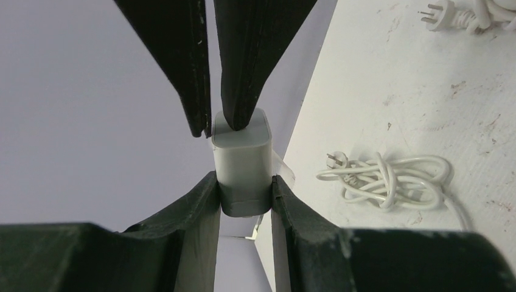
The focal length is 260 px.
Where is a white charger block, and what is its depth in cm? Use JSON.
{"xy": [242, 147], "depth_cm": 11.1}
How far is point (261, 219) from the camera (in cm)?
75.6
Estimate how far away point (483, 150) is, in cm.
25.8
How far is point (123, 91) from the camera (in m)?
0.550
